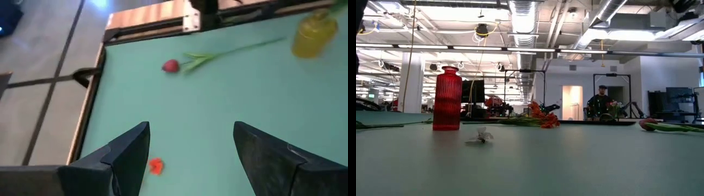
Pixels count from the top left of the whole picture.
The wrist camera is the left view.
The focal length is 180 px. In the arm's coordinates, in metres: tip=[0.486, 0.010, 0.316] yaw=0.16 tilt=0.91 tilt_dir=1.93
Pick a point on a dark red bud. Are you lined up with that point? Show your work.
Dark red bud: pixel (171, 66)
Where the gripper would land if it went straight down: (218, 181)
Offset right in the image ≈ -0.094 m
Offset up in the image ≈ 0.293 m
Image right, in the arm's axes = (cos(yaw), sin(yaw)) = (cos(0.16), sin(0.16)) = (0.987, 0.159)
Image up, in the arm's axes = (-sin(yaw), cos(yaw)) = (-0.159, 0.987)
Move = offset right × image right + offset up × image up = -0.094 × (0.987, 0.159) + 0.293 × (-0.159, 0.987) = (-0.139, 0.274) m
Goal = tip + move = (0.486, 0.010) + (-0.139, 0.274) = (0.347, 0.284) m
Length of the move = √((-0.139)² + 0.274²) = 0.307 m
Lined up (within 0.02 m)? 0.307 ≥ 0.02, so no
